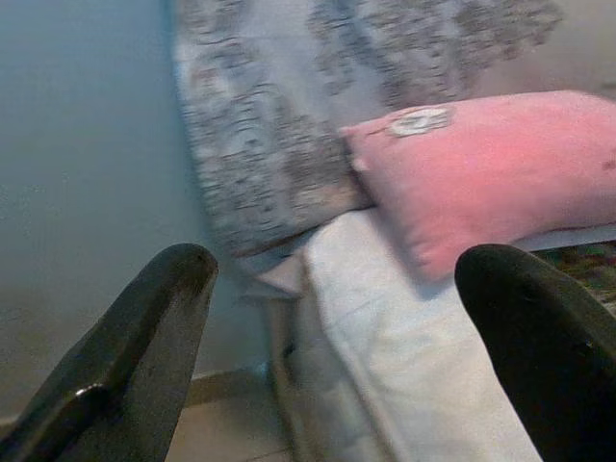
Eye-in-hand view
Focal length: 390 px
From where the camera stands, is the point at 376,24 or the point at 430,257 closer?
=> the point at 430,257
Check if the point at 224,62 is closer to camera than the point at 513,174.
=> no
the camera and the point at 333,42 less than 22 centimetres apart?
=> no
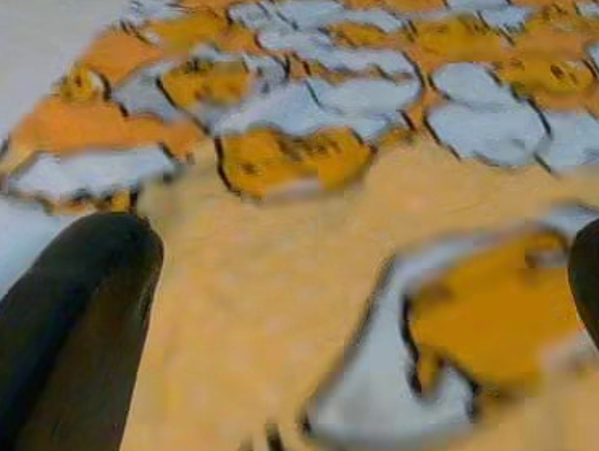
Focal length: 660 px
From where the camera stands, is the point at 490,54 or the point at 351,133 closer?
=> the point at 351,133
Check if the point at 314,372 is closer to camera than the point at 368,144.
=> yes
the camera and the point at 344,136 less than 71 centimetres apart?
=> yes
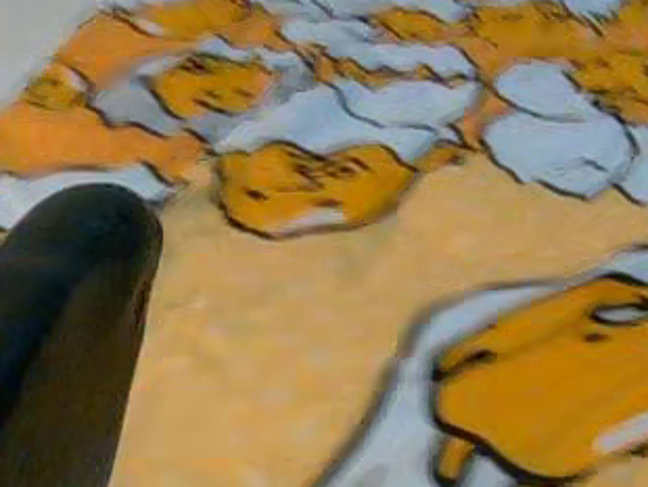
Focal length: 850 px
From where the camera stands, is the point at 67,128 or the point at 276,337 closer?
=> the point at 276,337
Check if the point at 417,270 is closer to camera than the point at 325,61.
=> yes
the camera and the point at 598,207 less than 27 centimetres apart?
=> no
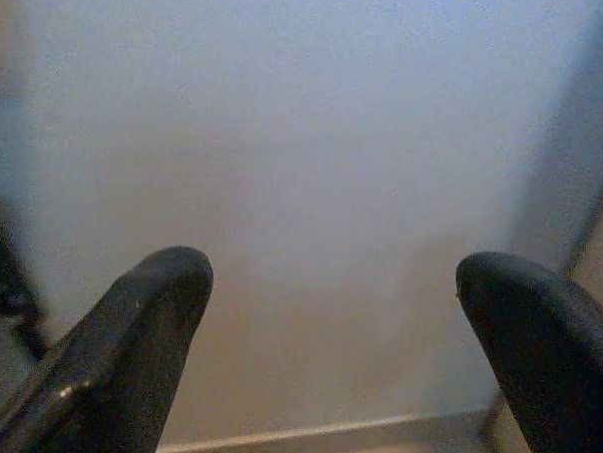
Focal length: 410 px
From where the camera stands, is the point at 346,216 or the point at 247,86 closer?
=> the point at 247,86
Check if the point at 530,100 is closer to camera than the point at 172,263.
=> no
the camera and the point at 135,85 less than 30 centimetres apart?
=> no
